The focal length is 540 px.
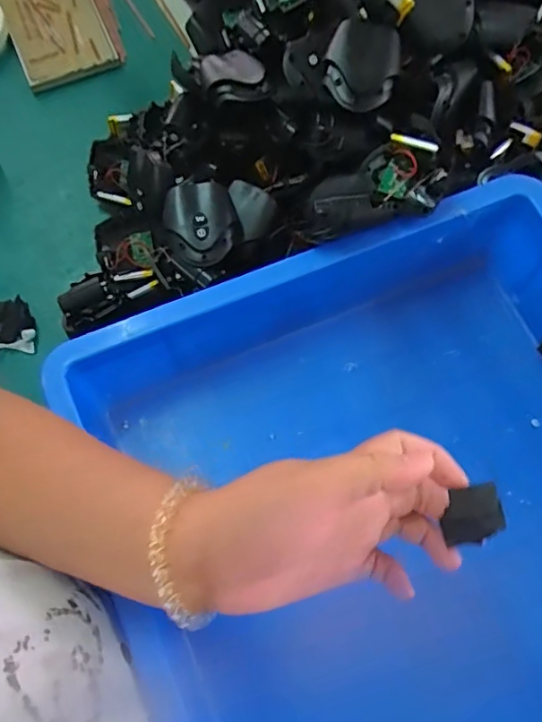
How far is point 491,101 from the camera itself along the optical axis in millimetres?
446

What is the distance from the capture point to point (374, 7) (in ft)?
1.348

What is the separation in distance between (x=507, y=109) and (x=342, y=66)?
168mm

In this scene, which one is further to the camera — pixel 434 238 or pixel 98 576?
pixel 434 238

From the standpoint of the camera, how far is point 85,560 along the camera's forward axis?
9.73 inches

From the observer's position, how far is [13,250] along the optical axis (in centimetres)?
49.4

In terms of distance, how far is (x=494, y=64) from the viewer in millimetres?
445

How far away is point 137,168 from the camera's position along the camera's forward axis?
44.8 cm

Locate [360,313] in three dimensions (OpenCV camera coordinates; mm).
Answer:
(74, -37, 456)

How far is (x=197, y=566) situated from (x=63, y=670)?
0.315 feet

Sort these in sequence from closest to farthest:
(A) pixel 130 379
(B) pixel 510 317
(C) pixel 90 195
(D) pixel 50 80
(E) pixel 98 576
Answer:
(E) pixel 98 576
(A) pixel 130 379
(B) pixel 510 317
(C) pixel 90 195
(D) pixel 50 80

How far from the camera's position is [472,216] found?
0.404 meters

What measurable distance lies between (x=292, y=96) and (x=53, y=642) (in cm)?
44.4

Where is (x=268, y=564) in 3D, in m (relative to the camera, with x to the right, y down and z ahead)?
(-0.001, 0.085, 0.213)

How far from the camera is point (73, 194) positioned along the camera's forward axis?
51.0cm

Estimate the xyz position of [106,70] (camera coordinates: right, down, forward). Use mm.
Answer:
(-163, -282, 573)

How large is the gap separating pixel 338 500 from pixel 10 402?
0.199 metres

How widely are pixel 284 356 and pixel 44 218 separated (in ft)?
0.839

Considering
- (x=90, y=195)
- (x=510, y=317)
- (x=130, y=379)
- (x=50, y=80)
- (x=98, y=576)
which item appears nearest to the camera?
(x=98, y=576)

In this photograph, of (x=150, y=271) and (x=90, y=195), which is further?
(x=90, y=195)

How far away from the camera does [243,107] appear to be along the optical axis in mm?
426

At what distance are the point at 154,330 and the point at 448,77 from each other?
291mm

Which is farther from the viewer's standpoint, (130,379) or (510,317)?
(510,317)
